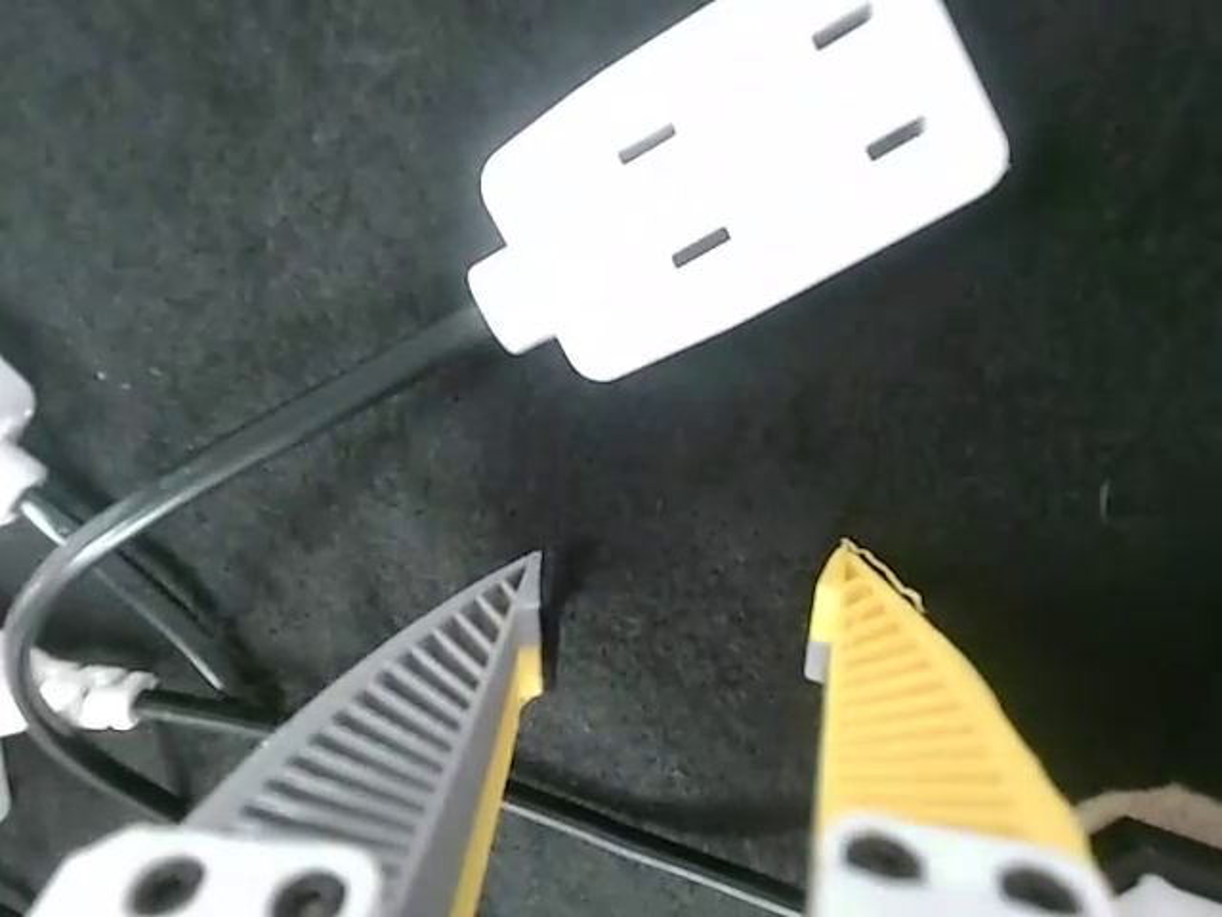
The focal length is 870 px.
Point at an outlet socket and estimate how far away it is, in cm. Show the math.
Position in the image: (736, 182)
Endpoints: (474, 296), (959, 41)
Span in the image = √((959 − 474)² + (296 − 41)²) = 548 px
Actual span ≈ 5.7 cm
Distance = focal length × actual span / span in the image = 870 × 5.7 / 548 = 9.0 cm
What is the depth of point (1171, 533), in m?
0.112
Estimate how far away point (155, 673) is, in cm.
14.6
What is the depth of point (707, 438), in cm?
12.0
